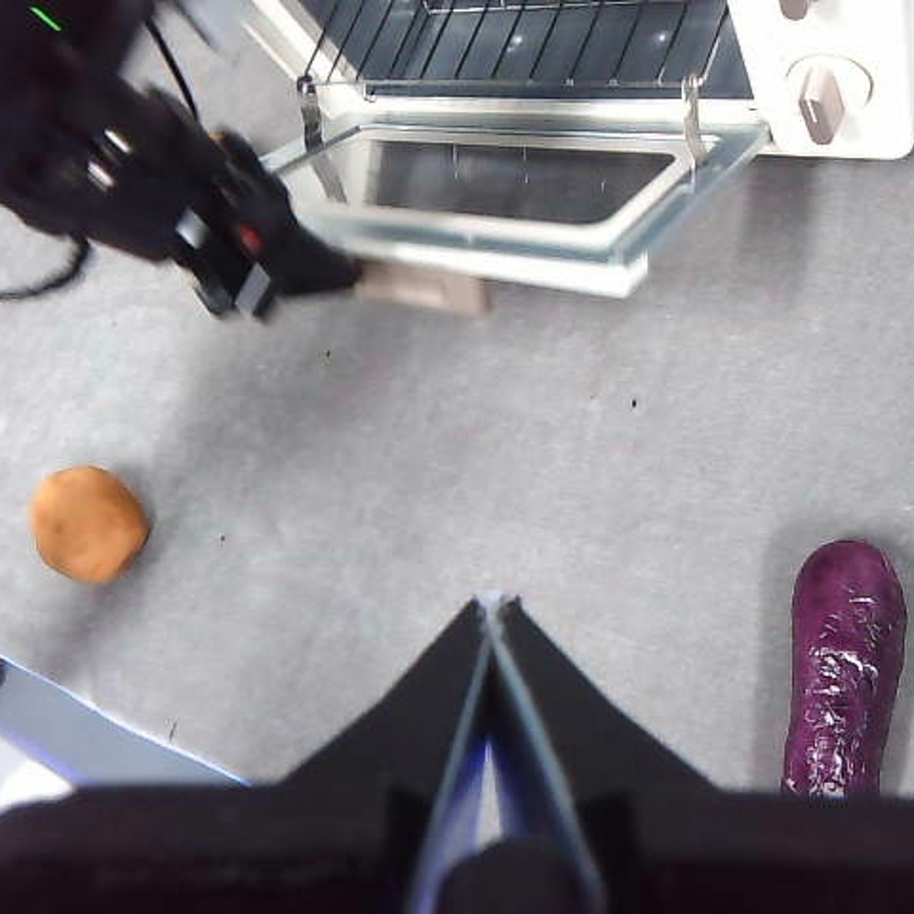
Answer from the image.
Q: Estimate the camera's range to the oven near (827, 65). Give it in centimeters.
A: Approx. 36.6cm
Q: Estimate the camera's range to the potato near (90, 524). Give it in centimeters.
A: Approx. 53.7cm
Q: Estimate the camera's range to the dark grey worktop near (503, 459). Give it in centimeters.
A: Approx. 48.3cm
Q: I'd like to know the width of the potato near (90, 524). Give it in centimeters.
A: Approx. 8.0cm
